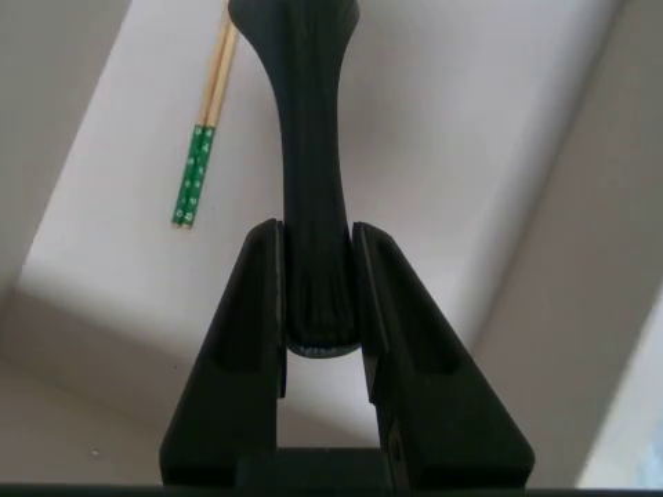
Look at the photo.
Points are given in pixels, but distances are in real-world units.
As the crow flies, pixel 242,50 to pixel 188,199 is 5 inches.
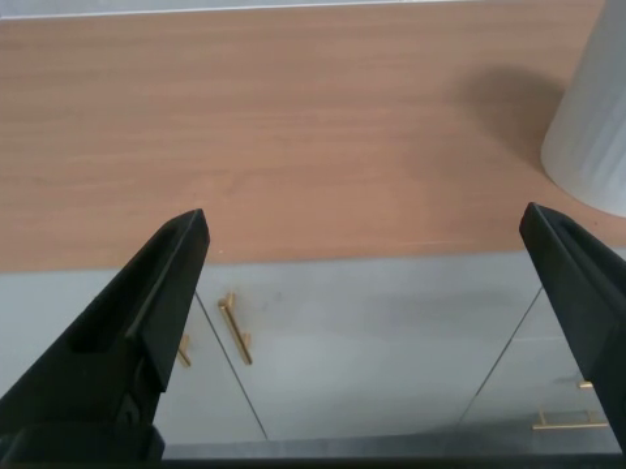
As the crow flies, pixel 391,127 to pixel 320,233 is 8 inches.
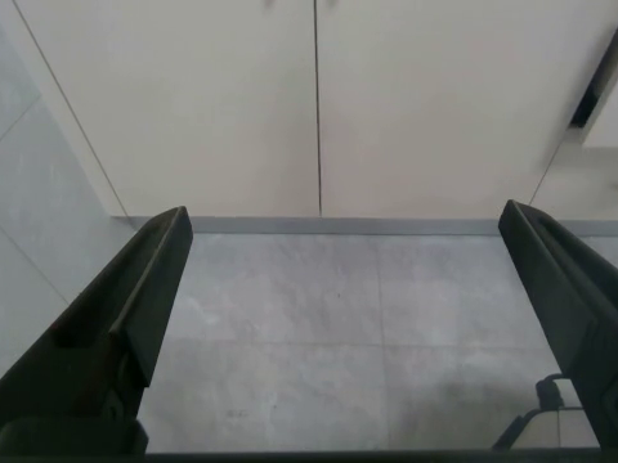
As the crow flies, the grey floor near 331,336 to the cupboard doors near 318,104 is 17 inches.
